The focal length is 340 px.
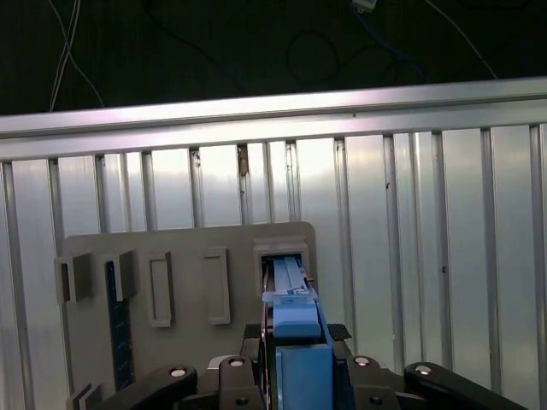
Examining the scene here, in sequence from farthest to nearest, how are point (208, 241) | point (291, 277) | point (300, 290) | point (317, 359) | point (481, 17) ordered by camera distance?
1. point (481, 17)
2. point (208, 241)
3. point (291, 277)
4. point (300, 290)
5. point (317, 359)

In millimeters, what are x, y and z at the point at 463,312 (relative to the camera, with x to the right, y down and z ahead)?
(160, 86, 279)

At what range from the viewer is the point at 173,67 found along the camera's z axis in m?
1.109

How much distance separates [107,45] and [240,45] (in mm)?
442

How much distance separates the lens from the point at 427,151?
0.905ft

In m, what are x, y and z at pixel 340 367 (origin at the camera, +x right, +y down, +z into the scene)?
(0.025, 0.057, 0.121)

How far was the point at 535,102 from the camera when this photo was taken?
27.1cm

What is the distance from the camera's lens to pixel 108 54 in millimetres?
1110

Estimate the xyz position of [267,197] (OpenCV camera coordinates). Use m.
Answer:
(-0.004, -0.009, 0.280)

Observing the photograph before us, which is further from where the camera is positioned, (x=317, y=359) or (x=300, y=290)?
(x=300, y=290)

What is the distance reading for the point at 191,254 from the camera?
27.2 cm

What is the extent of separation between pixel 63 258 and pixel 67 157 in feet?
0.283

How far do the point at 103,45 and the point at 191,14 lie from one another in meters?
0.309

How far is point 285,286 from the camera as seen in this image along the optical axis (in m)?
0.168

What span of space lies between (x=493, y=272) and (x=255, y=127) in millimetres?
230

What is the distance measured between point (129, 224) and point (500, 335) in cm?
32.2

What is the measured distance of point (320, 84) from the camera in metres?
1.103

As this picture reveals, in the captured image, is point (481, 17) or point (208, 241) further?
point (481, 17)

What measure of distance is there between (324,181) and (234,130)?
0.085 m

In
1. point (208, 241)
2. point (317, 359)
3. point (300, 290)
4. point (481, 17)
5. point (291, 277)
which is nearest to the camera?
point (317, 359)

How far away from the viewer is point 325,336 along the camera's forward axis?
0.421ft

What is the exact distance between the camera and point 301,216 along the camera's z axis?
0.279 meters

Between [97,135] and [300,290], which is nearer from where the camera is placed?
[300,290]
